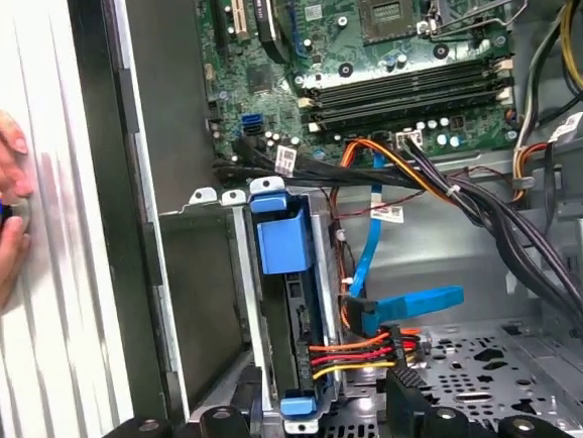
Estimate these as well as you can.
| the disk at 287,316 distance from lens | 8.1 inches |
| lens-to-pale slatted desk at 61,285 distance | 16.3 inches |
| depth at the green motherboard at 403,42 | 12.7 inches |
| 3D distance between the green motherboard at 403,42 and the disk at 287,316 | 9.5 inches |
